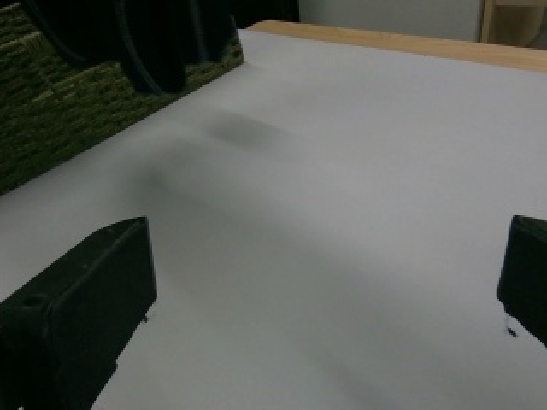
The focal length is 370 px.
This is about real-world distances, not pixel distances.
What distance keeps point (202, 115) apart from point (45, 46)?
6.23 inches

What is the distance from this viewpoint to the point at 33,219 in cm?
34.1

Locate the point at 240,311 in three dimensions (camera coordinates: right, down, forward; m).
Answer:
(-0.019, 0.062, 0.217)

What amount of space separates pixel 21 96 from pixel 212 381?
1.108ft

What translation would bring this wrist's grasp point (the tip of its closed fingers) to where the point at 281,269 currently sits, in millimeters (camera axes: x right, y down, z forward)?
(-9, 34, 121)

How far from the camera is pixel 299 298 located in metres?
0.214

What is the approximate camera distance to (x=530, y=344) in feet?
0.542

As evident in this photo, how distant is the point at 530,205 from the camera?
222mm

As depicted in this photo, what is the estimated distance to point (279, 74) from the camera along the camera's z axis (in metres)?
0.459

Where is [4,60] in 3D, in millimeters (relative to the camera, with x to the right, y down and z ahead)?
(-245, -132, 349)

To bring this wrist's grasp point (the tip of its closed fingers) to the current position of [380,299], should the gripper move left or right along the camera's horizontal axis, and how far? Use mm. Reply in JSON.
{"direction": "right", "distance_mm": 44}

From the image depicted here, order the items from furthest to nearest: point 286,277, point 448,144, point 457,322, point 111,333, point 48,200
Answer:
point 48,200 > point 448,144 > point 286,277 > point 457,322 > point 111,333

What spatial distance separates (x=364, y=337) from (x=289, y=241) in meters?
0.083

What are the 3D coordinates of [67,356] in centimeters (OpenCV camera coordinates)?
(-3.4, 2.5, 6.3)

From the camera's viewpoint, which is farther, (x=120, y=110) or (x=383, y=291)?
(x=120, y=110)

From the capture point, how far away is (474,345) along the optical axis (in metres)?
0.171

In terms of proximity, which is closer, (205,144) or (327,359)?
(327,359)

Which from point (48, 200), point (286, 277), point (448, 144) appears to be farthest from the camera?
point (48, 200)

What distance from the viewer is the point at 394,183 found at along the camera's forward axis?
267mm

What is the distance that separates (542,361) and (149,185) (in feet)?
1.002

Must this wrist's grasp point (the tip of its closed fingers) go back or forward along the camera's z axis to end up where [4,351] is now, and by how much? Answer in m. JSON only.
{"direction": "back", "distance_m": 0.051}

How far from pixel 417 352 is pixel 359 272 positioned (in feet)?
0.182

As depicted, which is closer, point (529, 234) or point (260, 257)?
point (529, 234)

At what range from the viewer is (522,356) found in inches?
6.40

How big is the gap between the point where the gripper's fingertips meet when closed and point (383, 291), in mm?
112

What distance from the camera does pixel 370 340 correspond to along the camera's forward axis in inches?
7.29

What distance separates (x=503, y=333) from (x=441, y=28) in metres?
1.510
